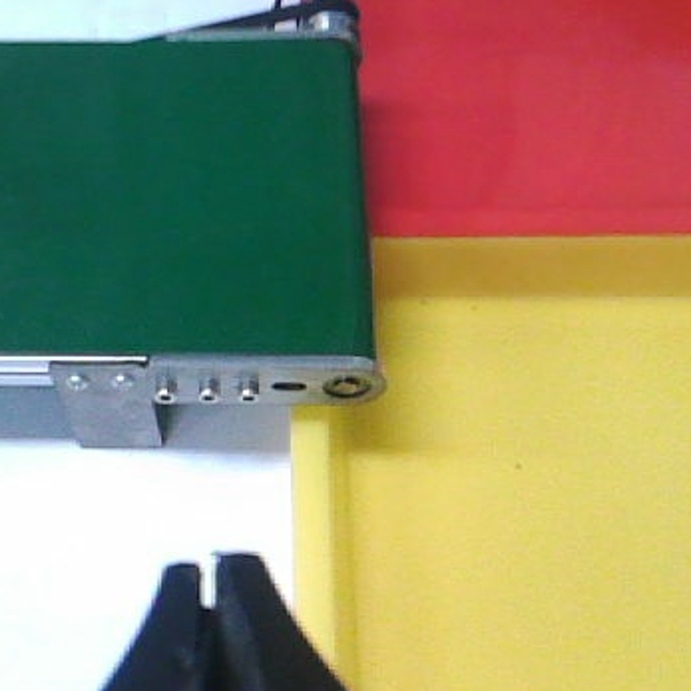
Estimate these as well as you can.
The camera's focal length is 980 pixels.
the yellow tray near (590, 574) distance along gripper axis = 21.2 cm
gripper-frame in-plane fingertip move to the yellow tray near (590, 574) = 13.5 cm right, 12.4 cm down
